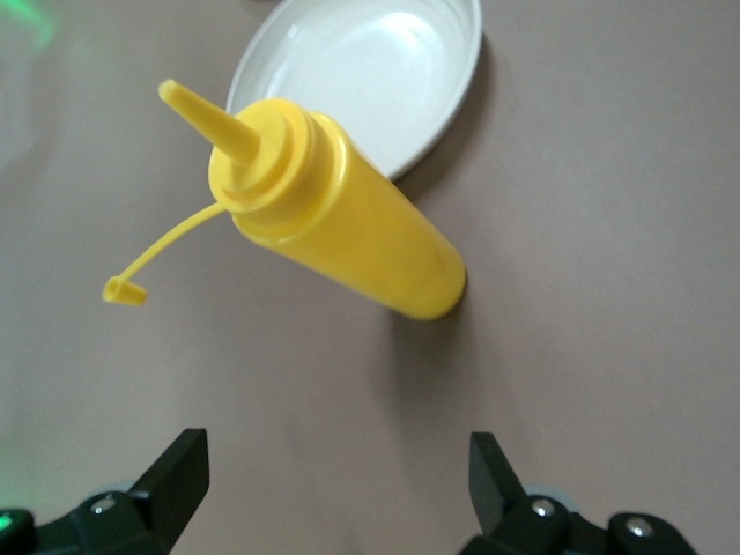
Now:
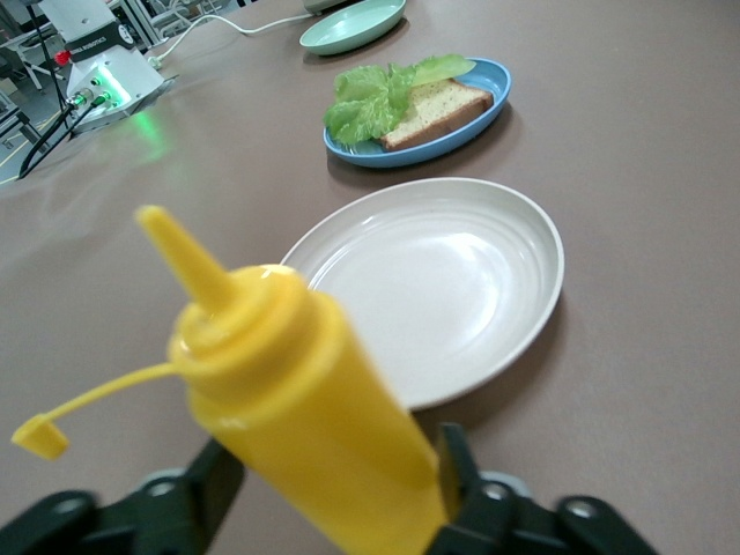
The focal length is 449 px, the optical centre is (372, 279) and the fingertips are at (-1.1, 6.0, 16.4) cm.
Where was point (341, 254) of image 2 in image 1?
[283, 75]
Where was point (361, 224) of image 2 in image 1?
[289, 38]
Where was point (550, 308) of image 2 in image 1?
[474, 54]
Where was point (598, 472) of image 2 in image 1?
[536, 183]
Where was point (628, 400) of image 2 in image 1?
[553, 118]
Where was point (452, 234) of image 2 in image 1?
[377, 16]
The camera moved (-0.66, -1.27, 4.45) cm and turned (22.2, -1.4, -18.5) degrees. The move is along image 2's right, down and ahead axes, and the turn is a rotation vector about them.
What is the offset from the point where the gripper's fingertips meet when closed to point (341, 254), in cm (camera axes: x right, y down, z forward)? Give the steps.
Match in image 1: (283, 75)
Lens distortion: small
Corrected for the turn = (283, 75) rotated by (-22.2, 1.4, 18.5) degrees = (338, 245)
Disparity in y = 245 - 254 = -9 px, too small to triangulate
Depth by eye ≈ 35.1 cm
Right of the camera = (x - centre x) × depth / focal length = (341 - 372) × 35.1 / 449 = -2.4 cm
Down from the camera = (y - centre y) × depth / focal length = (254 - 279) × 35.1 / 449 = -2.0 cm
Offset = (right, down, depth) - fingertips = (-2.4, -2.0, 35.1) - (-1.1, 6.0, 16.4) = (-1.3, -8.0, 18.7) cm
Between the fingers? no
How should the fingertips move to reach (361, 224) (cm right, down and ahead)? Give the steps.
Match in image 1: (289, 38)
Lens distortion: small
Corrected for the turn = (289, 38) rotated by (-22.2, 1.4, 18.5) degrees = (354, 219)
Disparity in x = 354 - 361 = -7 px, too small to triangulate
Depth by eye ≈ 36.1 cm
Right of the camera = (x - centre x) × depth / focal length = (361 - 372) × 36.1 / 449 = -0.9 cm
Down from the camera = (y - centre y) × depth / focal length = (224 - 279) × 36.1 / 449 = -4.4 cm
Offset = (right, down, depth) - fingertips = (-0.9, -4.4, 36.1) - (-1.1, 6.0, 16.4) = (0.2, -10.4, 19.7) cm
Between the fingers? no
